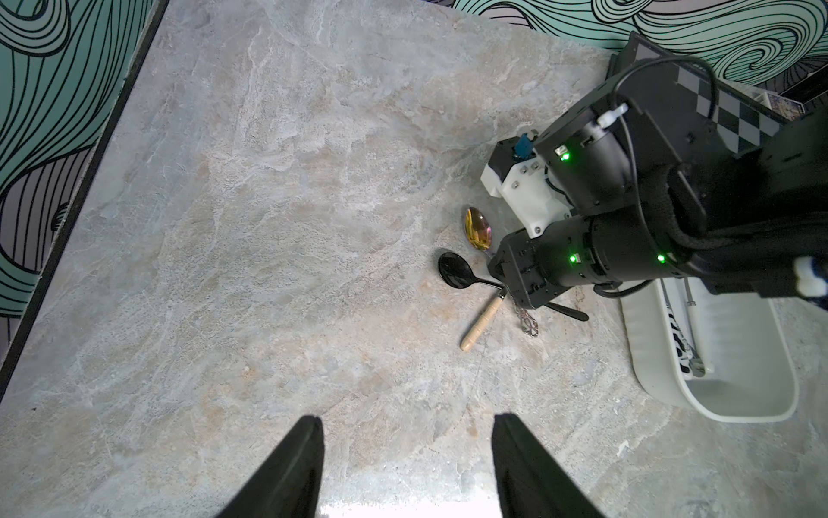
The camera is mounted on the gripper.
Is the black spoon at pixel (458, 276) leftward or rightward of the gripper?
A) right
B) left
A)
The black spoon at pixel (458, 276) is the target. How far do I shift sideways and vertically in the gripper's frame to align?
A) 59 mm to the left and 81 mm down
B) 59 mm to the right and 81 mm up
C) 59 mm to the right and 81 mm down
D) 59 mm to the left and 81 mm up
C)
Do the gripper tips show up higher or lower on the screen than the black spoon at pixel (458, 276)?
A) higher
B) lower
B)
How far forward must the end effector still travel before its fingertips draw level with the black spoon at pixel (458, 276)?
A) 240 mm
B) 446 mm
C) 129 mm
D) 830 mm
A)
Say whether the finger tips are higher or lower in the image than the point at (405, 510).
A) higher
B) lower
A)
